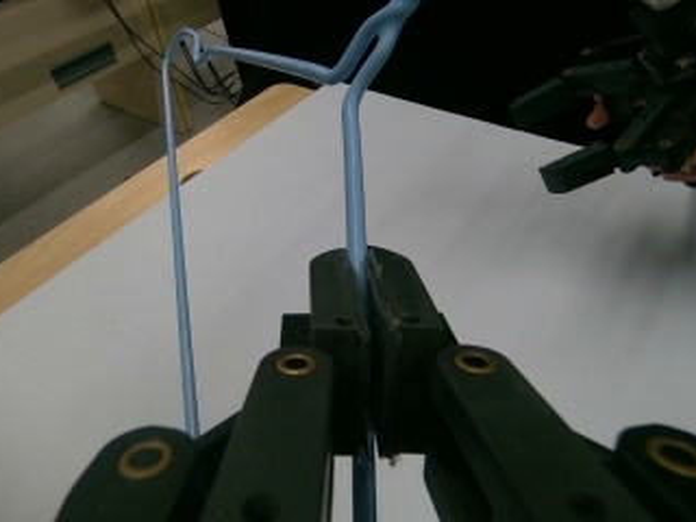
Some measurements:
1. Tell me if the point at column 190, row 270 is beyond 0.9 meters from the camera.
Nope.
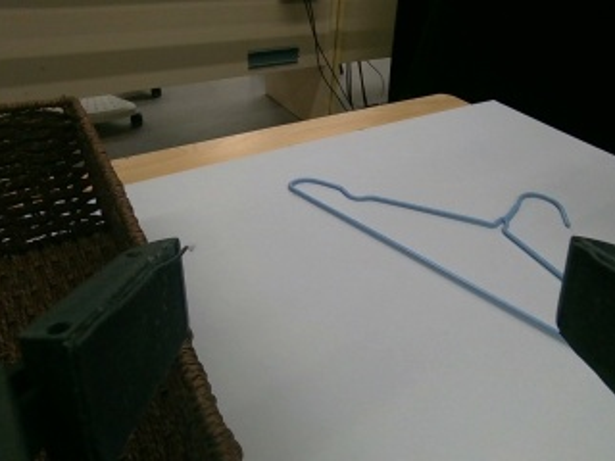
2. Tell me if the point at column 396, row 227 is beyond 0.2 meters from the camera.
Yep.
